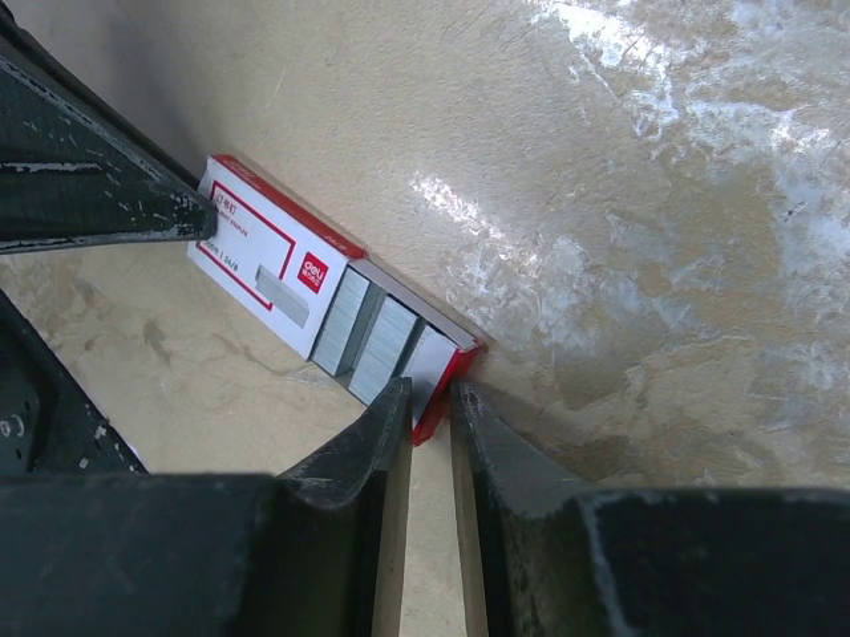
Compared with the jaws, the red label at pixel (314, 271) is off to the left.
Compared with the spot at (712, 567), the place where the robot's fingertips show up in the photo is higher.
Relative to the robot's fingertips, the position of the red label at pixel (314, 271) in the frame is higher.
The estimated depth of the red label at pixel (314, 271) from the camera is 16.1 cm.
